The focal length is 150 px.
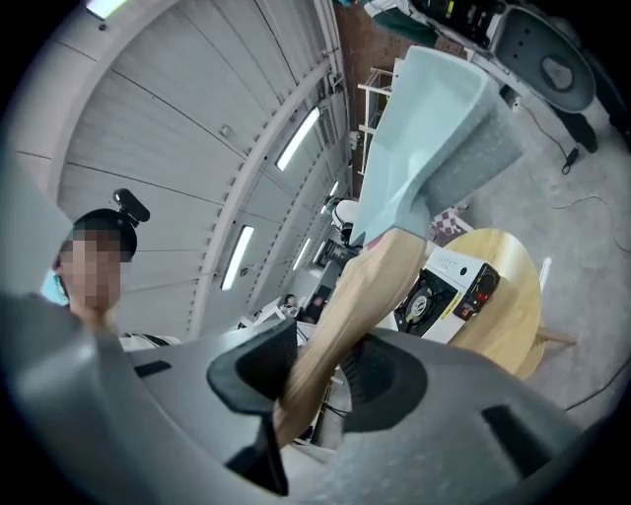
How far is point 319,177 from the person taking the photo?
412.8 centimetres

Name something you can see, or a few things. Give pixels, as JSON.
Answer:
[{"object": "pan", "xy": [434, 129]}, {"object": "handle", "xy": [345, 306]}]

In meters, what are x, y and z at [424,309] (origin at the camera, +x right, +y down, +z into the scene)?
(0.326, 0.185, 0.374)

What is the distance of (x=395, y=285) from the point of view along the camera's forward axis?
8.0cm

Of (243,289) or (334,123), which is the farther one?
(243,289)

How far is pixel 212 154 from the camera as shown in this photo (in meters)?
1.369

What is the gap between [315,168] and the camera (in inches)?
145.96

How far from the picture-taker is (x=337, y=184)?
4.800 m

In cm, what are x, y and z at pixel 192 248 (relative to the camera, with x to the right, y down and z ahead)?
(-177.8, -0.5, 174.8)

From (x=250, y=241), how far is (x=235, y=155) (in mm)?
1744

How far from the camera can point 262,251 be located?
3.644 meters

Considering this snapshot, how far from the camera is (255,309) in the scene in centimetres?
452.0

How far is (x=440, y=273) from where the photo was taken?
0.370 meters

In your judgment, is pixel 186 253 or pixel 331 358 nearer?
pixel 331 358

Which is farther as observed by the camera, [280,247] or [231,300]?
[280,247]

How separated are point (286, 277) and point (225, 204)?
3.740 metres

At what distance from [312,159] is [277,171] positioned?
4.349ft

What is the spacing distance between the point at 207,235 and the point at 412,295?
2.478 meters
